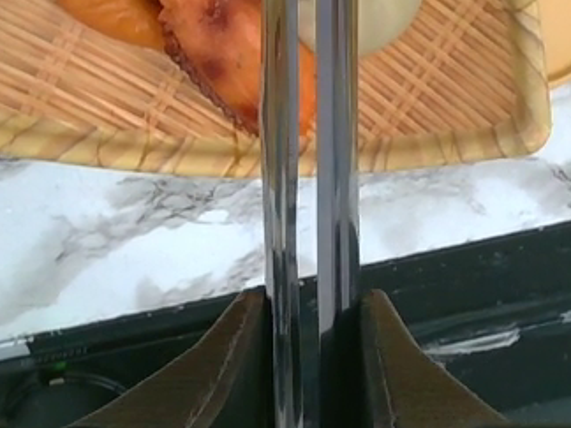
In three-dimensional space, how far apart are the spot at pixel (13, 14) and the spot at pixel (383, 203)? Reply in plain English.
=> Close to 6.8in.
From this vantage point, how far off is the spot at pixel (129, 111)? Reply in plain English.
=> 10.4in from the camera.
Please give distance of the spot at pixel (200, 310) from the spot at pixel (423, 20). Reply in plain English.
=> My estimate is 6.9in.
Is the spot at pixel (13, 14) nearer to the camera than the spot at pixel (200, 310), or the other way round? Reply in plain English.
=> The spot at pixel (13, 14) is closest.
What distance is the spot at pixel (103, 321) from the camera at? Reply in plain English.
=> Roughly 13.4in.
Camera-wise, the spot at pixel (423, 20) or the spot at pixel (383, 203), which is closer? Reply in plain English.
=> The spot at pixel (423, 20) is nearer.
what is distance of the spot at pixel (478, 11) to the camera
Reply in plain English.
=> Close to 9.5in.
